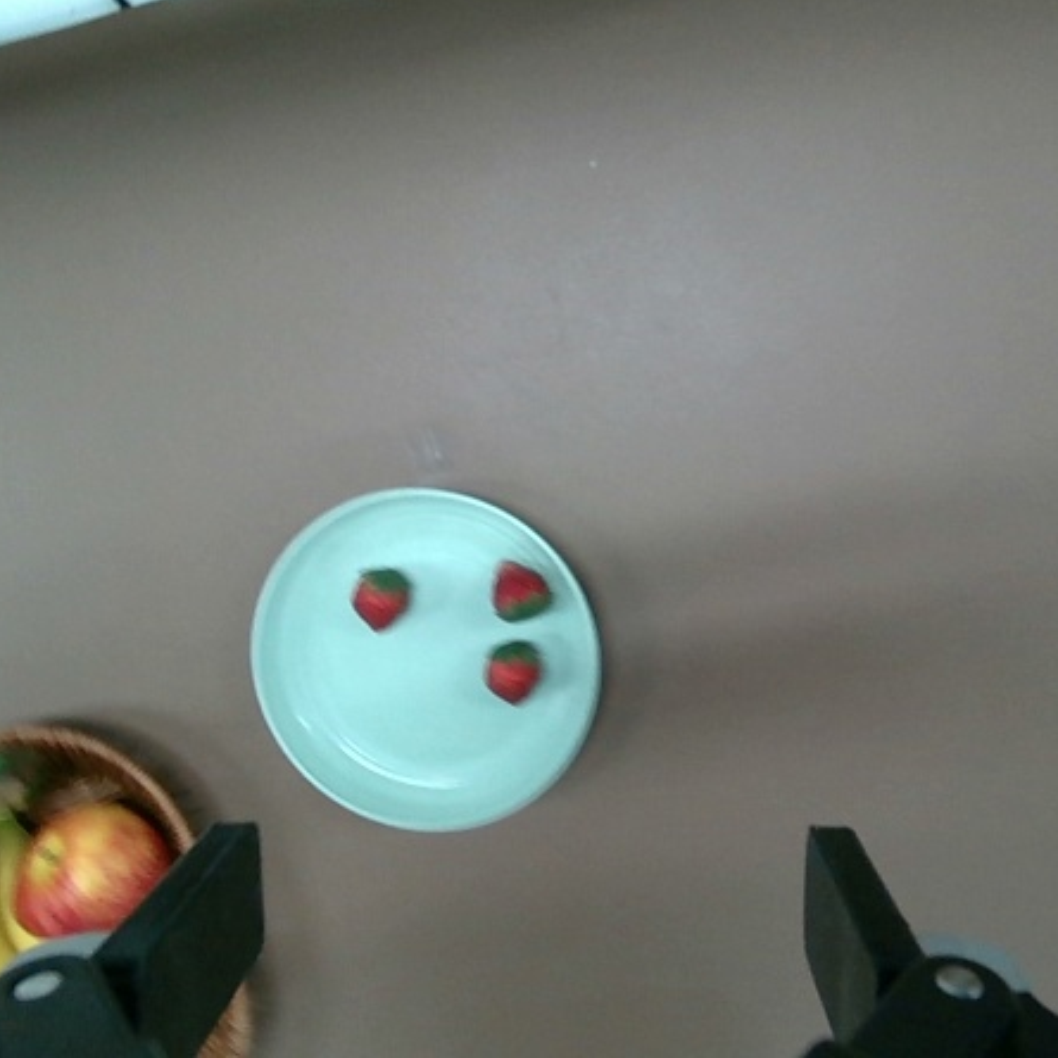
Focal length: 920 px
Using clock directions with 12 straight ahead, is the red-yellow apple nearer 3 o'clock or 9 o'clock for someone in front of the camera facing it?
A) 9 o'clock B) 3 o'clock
B
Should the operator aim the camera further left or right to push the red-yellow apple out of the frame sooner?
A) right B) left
A
